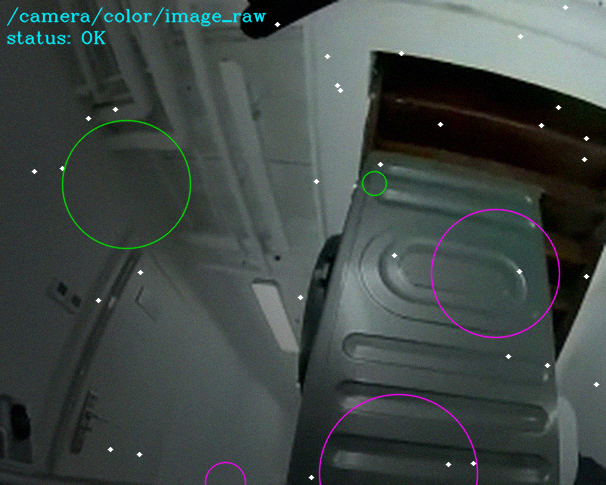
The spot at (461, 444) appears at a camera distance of 45 centimeters.
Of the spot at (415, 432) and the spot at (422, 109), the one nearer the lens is the spot at (415, 432).
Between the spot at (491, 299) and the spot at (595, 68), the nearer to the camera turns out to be the spot at (491, 299).
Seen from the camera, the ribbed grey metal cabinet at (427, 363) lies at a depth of 55 centimeters.
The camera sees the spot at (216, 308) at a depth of 311 centimeters.
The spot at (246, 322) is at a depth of 347 centimeters.
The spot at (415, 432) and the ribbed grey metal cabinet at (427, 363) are 13 centimeters apart.
